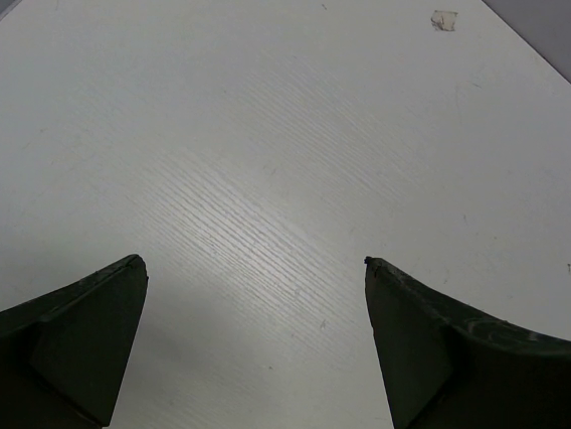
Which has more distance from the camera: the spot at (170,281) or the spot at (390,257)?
the spot at (390,257)

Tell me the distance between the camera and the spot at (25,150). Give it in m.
approximately 0.264 m

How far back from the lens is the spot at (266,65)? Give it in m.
approximately 0.325 m

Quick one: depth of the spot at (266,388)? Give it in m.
approximately 0.289 m

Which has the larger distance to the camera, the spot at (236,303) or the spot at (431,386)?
the spot at (236,303)

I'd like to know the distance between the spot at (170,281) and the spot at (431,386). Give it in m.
approximately 0.222 m

